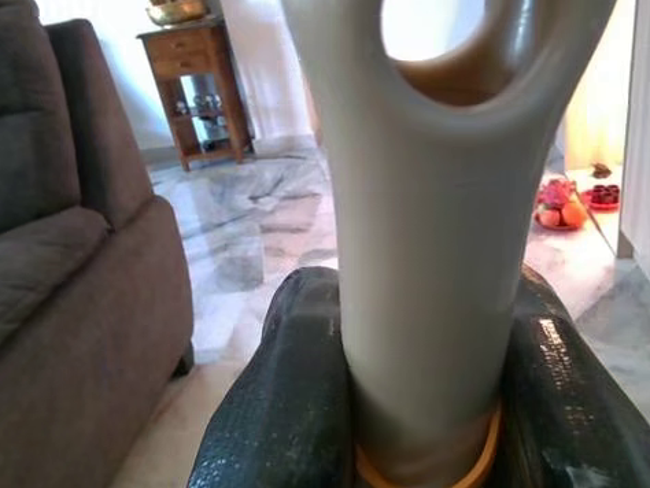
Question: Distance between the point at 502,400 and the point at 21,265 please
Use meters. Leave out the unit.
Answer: 0.97

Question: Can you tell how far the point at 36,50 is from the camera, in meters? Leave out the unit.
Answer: 0.99

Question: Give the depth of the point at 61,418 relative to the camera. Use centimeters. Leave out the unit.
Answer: 92

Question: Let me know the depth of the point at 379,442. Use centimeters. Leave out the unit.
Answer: 7

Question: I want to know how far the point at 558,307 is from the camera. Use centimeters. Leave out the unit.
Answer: 8

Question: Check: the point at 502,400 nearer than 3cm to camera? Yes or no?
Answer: no

